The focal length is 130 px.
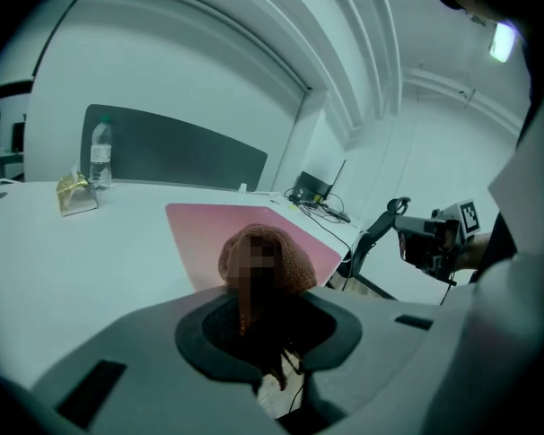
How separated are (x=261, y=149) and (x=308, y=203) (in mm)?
576

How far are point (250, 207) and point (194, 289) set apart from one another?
423mm

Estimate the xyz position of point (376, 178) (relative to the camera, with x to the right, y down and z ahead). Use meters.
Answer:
(1.405, -0.516, 1.534)

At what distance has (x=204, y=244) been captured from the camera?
25.2cm

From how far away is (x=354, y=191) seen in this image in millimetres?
1727

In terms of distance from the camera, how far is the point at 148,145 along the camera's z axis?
32.0cm

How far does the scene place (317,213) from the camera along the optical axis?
96.9 cm

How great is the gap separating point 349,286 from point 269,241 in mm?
1925

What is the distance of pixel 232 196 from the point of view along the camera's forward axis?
1.984 feet

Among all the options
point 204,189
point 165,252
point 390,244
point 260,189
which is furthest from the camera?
point 390,244

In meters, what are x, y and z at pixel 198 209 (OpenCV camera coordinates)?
(-0.220, -0.025, 0.376)

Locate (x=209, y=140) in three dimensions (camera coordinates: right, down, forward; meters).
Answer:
(-0.247, -0.310, 0.467)

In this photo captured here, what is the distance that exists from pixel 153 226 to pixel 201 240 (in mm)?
111

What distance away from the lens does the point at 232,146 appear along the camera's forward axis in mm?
549

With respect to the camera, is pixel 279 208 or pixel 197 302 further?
pixel 279 208

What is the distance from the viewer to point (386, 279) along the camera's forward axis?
1441mm

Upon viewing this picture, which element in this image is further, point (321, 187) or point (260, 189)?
point (321, 187)

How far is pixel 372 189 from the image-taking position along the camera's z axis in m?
1.574

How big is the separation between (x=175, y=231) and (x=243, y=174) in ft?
1.645

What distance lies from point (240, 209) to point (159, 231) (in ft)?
0.990

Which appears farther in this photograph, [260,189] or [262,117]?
[260,189]

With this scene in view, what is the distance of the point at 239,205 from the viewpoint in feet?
1.736

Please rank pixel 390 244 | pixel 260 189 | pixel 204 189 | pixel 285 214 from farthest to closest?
pixel 390 244, pixel 260 189, pixel 285 214, pixel 204 189
